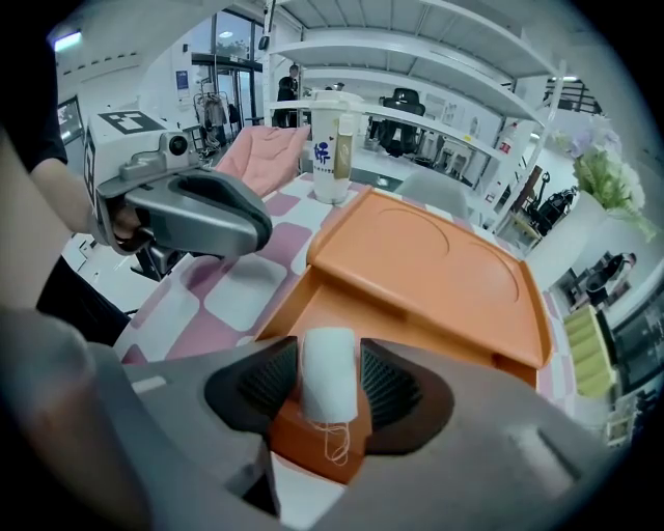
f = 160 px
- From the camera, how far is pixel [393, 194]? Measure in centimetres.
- 37.0 centimetres
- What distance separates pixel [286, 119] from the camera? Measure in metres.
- 1.677 metres
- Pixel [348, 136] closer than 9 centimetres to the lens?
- No
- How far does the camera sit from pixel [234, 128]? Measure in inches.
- 132.7 inches
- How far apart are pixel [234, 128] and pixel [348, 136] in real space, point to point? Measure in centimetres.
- 567.0 centimetres
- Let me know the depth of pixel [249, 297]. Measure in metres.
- 0.162 metres
